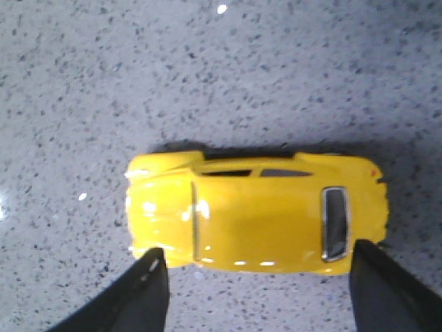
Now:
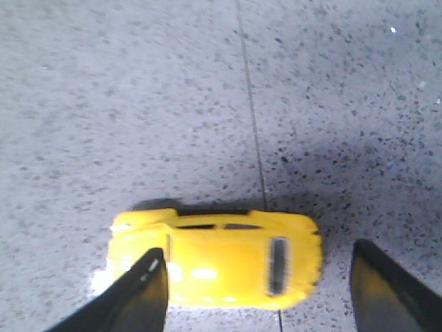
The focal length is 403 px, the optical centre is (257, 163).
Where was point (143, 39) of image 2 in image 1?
out of view
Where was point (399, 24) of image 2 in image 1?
out of view
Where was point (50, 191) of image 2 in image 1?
[204, 98]
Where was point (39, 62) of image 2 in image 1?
out of view
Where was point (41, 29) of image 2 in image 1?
out of view
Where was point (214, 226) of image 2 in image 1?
moved
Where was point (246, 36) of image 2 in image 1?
out of view
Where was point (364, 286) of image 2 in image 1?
on the gripper
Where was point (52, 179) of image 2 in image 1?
[208, 82]
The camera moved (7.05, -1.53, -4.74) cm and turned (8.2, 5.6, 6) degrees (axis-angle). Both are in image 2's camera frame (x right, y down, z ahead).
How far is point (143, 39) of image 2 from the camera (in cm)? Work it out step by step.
Match in image 1: out of view, so can't triangulate
Depth: about 22.0 cm
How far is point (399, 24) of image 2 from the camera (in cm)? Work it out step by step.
Match in image 1: out of view, so can't triangulate
Depth: about 21.0 cm
